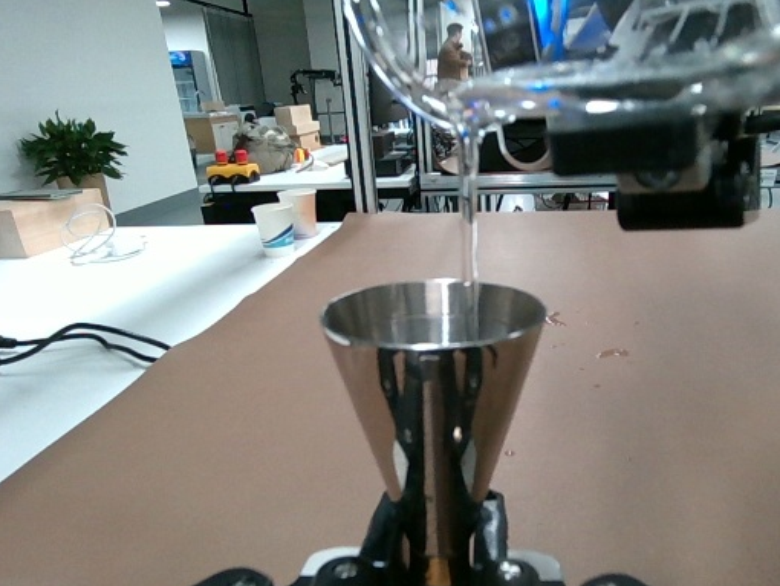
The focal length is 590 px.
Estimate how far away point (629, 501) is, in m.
0.39
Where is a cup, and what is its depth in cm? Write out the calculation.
Position in the image: (299, 198)
Edges: (297, 190), (299, 238)
Apparent size = sqrt((299 - 297)**2 + (238 - 190)**2) = 48 px
Real size ~ 8.9 cm
Distance = focal length * real size / apparent size = 590 * 8.9 / 48 = 109.4 cm
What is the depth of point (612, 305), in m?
0.72
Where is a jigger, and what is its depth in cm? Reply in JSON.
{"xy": [432, 354], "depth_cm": 10.4}
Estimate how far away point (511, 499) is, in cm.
39.4
